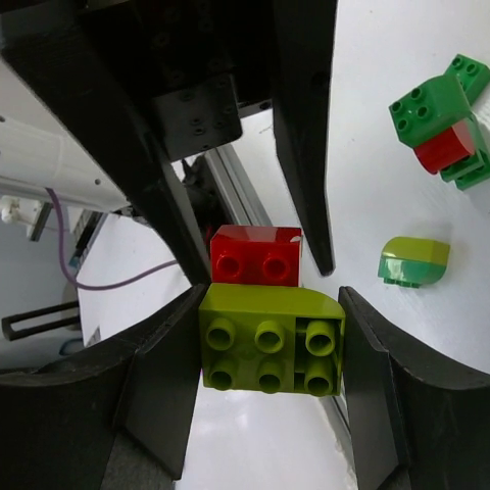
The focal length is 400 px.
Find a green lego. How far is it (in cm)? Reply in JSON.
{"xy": [272, 339], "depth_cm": 12.9}
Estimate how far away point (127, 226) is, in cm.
86.7
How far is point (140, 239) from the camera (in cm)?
80.5
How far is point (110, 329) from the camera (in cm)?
85.2
